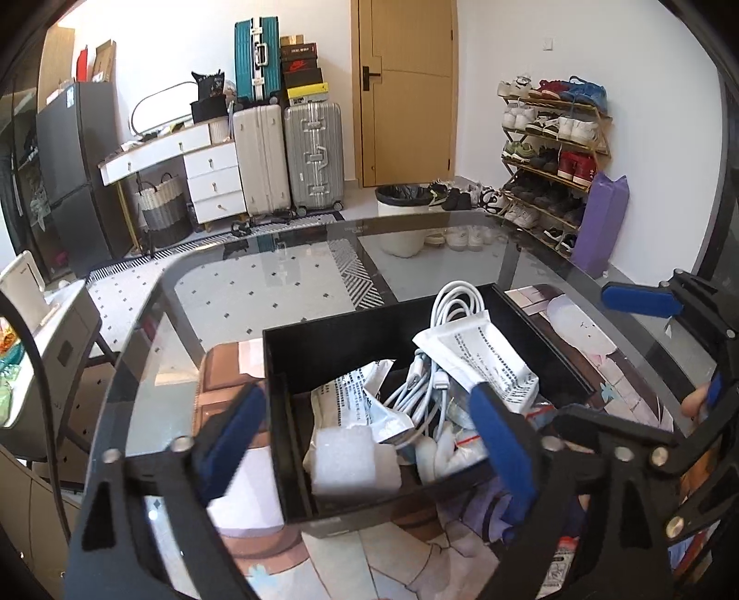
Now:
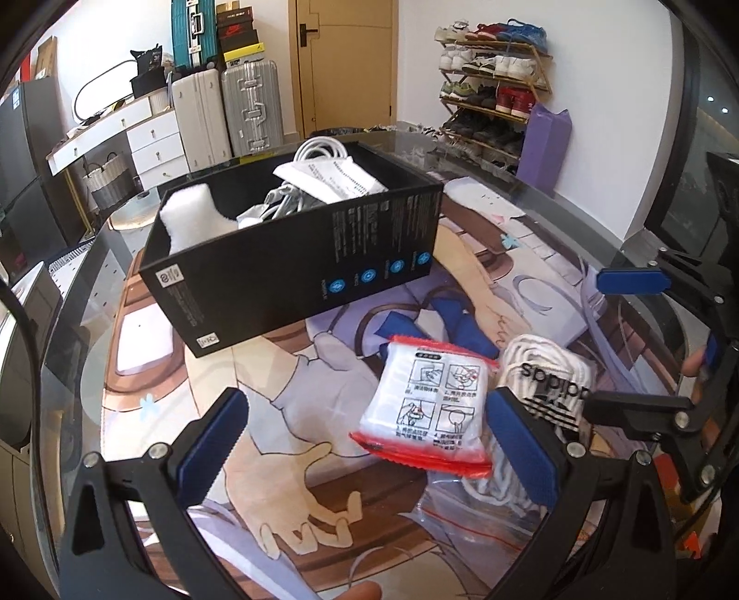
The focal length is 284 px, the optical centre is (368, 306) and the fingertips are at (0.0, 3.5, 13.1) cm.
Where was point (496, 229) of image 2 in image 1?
[597, 376]
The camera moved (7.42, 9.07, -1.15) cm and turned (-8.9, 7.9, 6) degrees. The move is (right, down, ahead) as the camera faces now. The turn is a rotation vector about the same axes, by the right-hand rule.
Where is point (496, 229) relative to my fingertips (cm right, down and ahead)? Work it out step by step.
Same point in image 1: (597, 376)
Lens distortion: too large to triangulate
Depth: about 26.2 cm
Right of the camera: about 13.2 cm
Down from the camera: about -7.9 cm
Offset = (right, down, depth) - fingertips = (13.2, -7.9, 26.2) - (0.0, 3.5, 13.1) = (13.2, -11.4, 13.1) cm
Between the fingers? no
